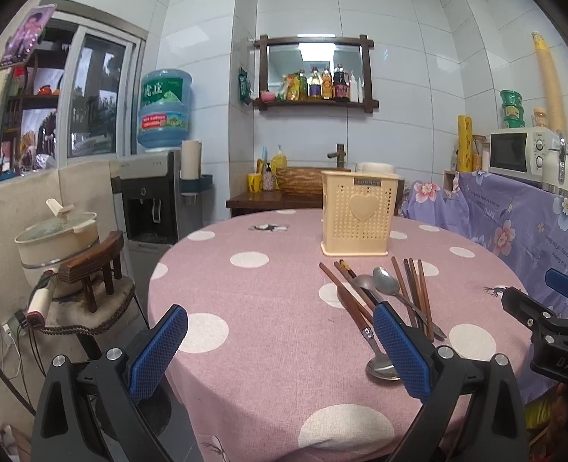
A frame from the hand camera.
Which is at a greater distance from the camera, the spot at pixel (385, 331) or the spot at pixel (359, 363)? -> It would be the spot at pixel (359, 363).
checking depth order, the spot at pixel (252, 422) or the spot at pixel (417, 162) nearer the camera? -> The spot at pixel (252, 422) is closest.
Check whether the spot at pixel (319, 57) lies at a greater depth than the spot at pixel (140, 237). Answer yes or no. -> Yes.
